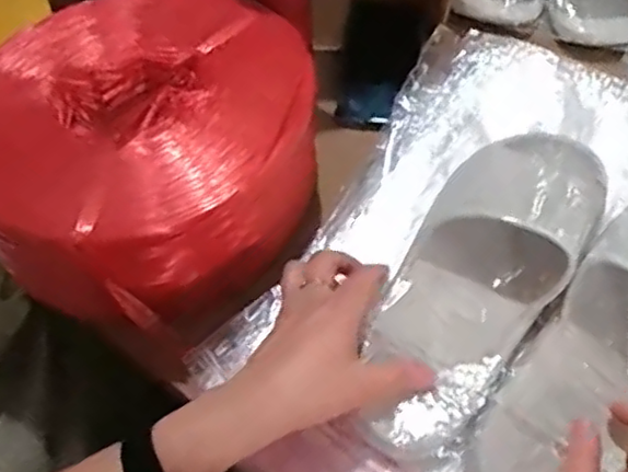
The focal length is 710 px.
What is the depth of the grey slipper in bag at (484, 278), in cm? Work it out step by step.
Edge pixels: (559, 136), (386, 453)
Actual span ≈ 25.4 cm
Apparent span = √((559 − 386)² + (453 − 136)²) = 361 px
Depth = focal length × actual span ÷ apparent span = 710 × 25.4 ÷ 361 = 50.0 cm
